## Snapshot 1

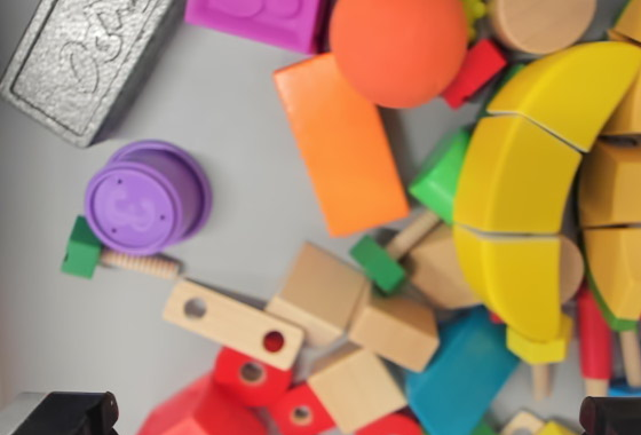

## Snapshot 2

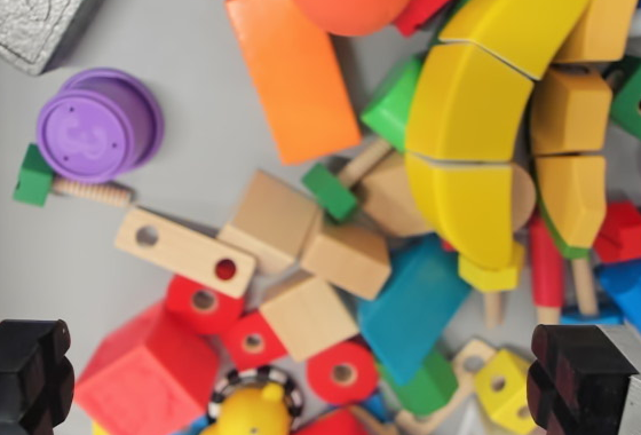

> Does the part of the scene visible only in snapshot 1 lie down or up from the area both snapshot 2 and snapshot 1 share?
up
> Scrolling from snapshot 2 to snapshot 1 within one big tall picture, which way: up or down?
up
